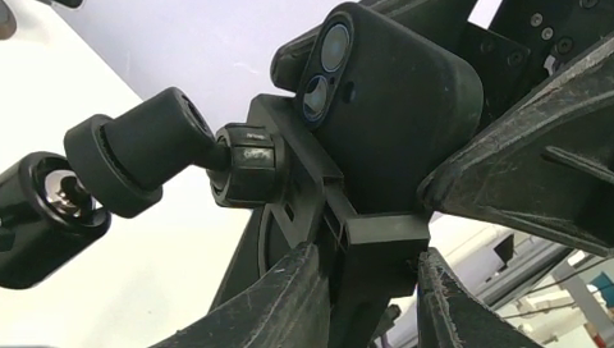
[INFO] the point at (347, 172) vs the point at (101, 27) nearer: The point at (347, 172).
[INFO] distance from camera to the point at (264, 325): 0.090m.
[INFO] depth to the point at (232, 274): 0.633m.
[INFO] the point at (415, 186) depth value: 0.142m.
